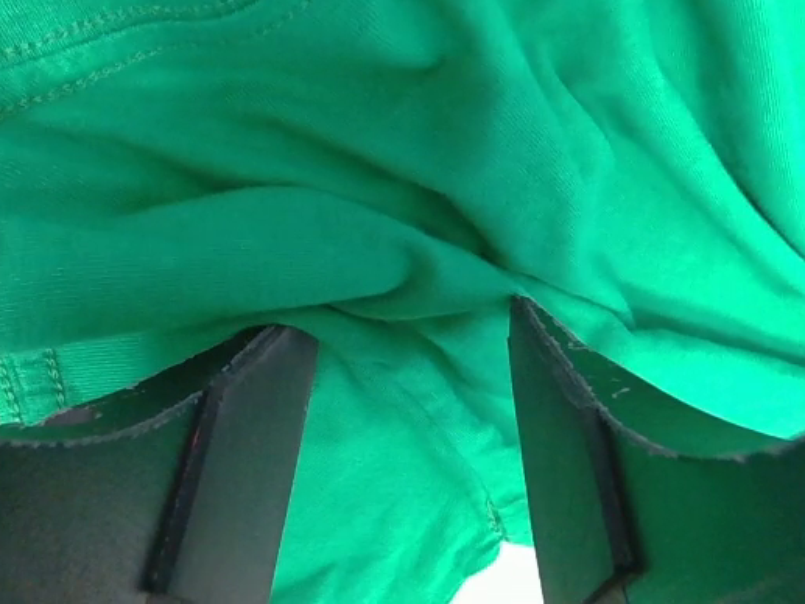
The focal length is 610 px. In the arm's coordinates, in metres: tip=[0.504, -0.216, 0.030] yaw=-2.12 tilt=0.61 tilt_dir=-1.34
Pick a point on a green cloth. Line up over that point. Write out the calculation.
Green cloth: at (349, 98)
Where the gripper would land: (405, 299)
Offset right in the picture ≈ -0.010 m
Offset up in the picture ≈ 0.050 m
Picture right, in the arm's axes = (cos(yaw), sin(yaw)) = (cos(-2.12), sin(-2.12)) = (-0.522, -0.853)
Picture up, in the arm's axes = (-sin(yaw), cos(yaw)) = (0.853, -0.522)
Move = offset right * picture right + offset up * picture up = -0.010 * (-0.522, -0.853) + 0.050 * (0.853, -0.522) = (0.048, -0.018) m
Target = tip + move = (0.504, -0.216) + (0.048, -0.018) = (0.552, -0.234) m
Length of the move = sqrt(0.048^2 + (-0.018)^2) = 0.051 m
Lined up to begin with (within 0.02 m)? 0.051 >= 0.02, so no
